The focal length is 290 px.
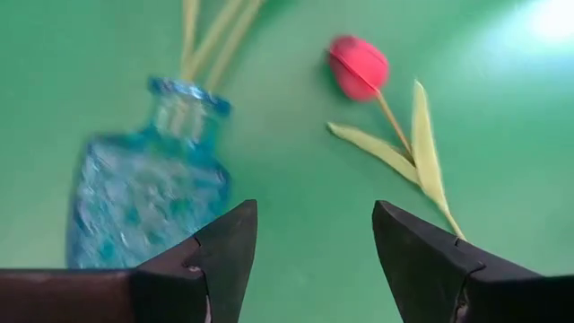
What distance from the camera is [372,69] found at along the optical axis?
19.2 cm

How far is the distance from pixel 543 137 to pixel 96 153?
0.36m

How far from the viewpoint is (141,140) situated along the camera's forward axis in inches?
7.60

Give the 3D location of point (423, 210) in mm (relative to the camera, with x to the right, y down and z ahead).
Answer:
(107, 37, 232)

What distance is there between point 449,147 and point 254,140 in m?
0.16

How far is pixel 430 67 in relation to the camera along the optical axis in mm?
232

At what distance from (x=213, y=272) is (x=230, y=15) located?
0.19 metres

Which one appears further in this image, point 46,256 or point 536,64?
point 536,64

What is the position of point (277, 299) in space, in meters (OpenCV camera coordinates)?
(-0.009, 0.098, 0.210)

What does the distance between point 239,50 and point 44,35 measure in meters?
0.12

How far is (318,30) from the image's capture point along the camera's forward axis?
0.704 ft

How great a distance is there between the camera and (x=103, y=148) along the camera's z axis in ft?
0.62

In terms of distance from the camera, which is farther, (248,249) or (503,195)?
(503,195)

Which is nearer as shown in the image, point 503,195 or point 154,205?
point 154,205

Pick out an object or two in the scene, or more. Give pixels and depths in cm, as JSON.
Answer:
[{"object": "toppled blue vase", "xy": [147, 194], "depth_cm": 19.4}]

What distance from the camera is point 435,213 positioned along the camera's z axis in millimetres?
234

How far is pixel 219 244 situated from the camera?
70 mm

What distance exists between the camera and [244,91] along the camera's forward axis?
205 millimetres
